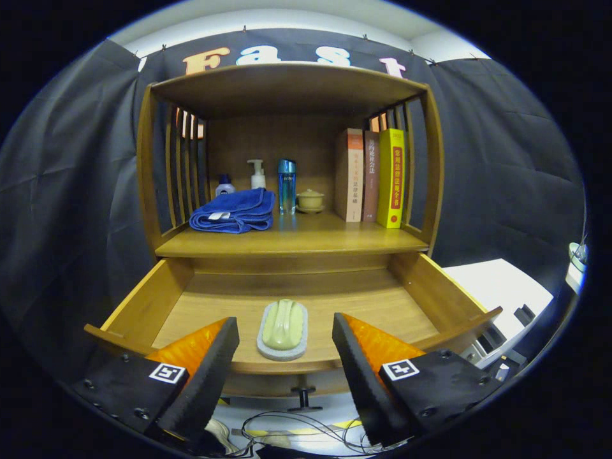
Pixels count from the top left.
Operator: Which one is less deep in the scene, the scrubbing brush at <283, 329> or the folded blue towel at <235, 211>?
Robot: the scrubbing brush
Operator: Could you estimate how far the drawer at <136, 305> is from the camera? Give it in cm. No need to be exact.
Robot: ~22 centimetres
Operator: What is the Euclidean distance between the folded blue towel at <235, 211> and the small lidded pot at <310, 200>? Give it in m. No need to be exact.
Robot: ~0.24 metres
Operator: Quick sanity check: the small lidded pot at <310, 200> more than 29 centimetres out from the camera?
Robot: yes
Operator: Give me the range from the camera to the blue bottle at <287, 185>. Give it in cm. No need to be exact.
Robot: ~61 centimetres
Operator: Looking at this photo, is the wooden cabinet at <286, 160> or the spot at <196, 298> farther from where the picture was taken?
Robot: the wooden cabinet at <286, 160>
